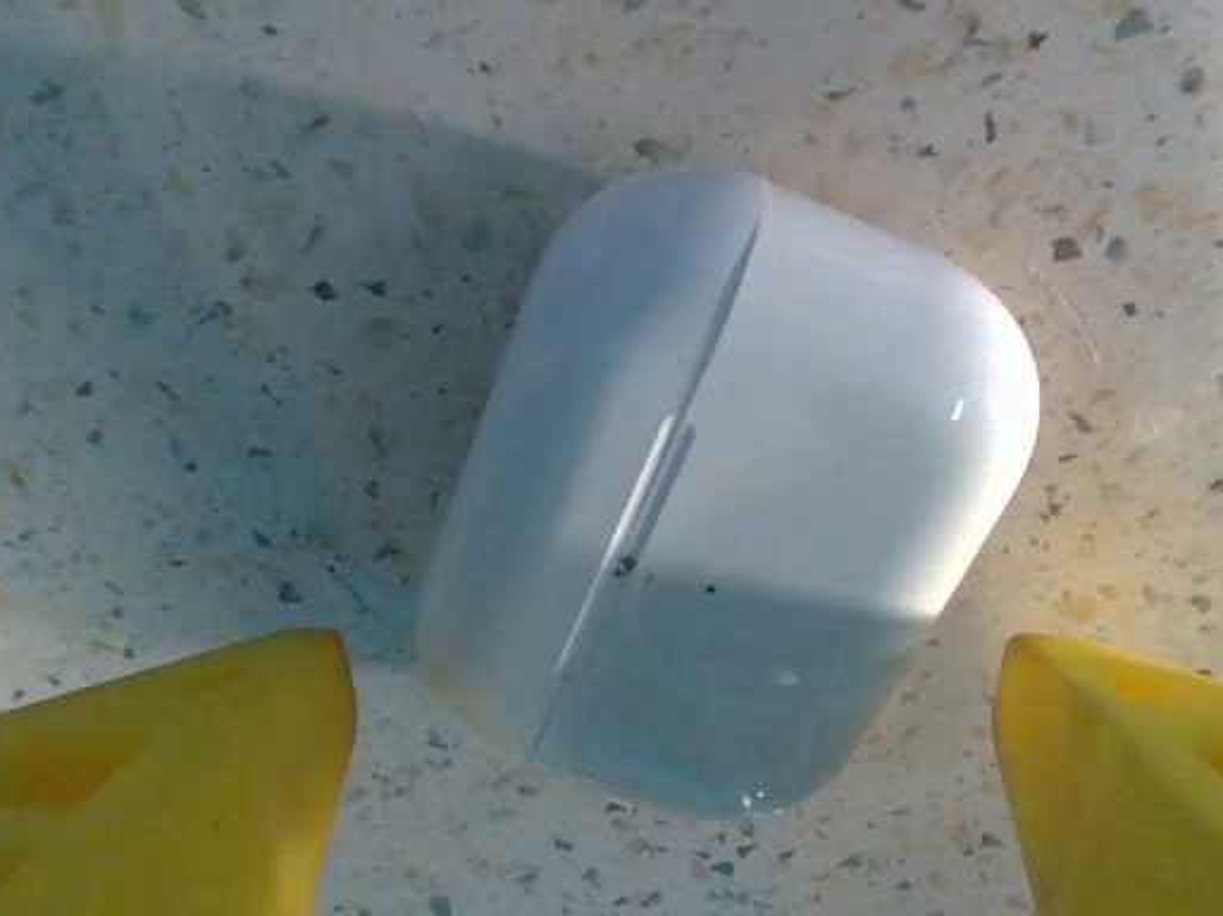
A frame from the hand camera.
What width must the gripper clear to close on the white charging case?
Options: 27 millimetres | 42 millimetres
42 millimetres
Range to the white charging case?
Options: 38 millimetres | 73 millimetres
73 millimetres
